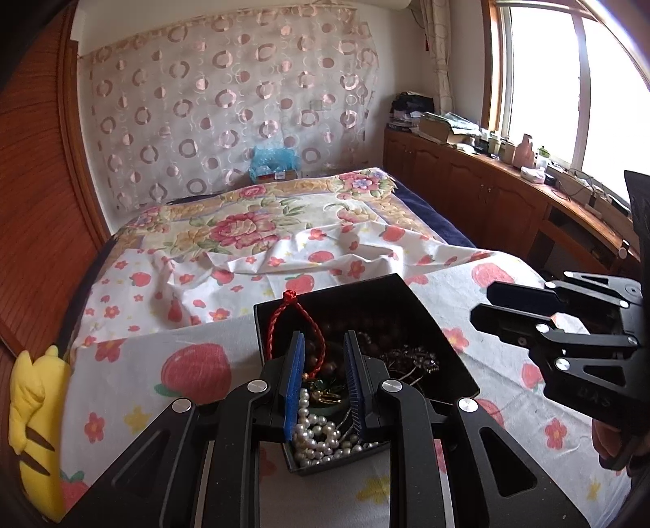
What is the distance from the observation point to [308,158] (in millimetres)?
1847

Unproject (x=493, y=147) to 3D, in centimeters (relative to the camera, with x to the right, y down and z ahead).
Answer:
(115.2, -88.1, 124.9)

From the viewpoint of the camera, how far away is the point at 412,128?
1618mm

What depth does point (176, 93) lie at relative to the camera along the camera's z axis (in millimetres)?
1164

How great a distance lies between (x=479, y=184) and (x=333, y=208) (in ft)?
2.978

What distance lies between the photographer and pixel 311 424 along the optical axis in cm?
15.9

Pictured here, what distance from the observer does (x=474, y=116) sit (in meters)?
1.352

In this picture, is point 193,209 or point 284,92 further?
point 284,92

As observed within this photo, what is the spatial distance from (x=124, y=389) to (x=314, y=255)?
66.0 centimetres

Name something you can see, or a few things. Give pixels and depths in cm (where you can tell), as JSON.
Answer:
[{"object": "floral bedspread", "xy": [252, 228], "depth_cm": 94.7}, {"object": "black open box", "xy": [405, 317], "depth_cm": 20.5}, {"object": "white pearl string", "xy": [321, 435]}, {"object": "red cord bracelet", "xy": [280, 321]}, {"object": "yellow plush toy", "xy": [37, 423]}]

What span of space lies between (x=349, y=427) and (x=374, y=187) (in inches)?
47.34

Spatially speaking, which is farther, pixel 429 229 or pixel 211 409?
pixel 429 229

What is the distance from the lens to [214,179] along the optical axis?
170.0 centimetres

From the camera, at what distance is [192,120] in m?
1.351

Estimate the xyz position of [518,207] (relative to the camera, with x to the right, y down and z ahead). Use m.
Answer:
(1.007, -0.358, 0.972)

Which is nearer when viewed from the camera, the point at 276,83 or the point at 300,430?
the point at 300,430

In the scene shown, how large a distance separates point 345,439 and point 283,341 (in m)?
0.095

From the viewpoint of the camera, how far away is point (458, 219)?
1436 mm
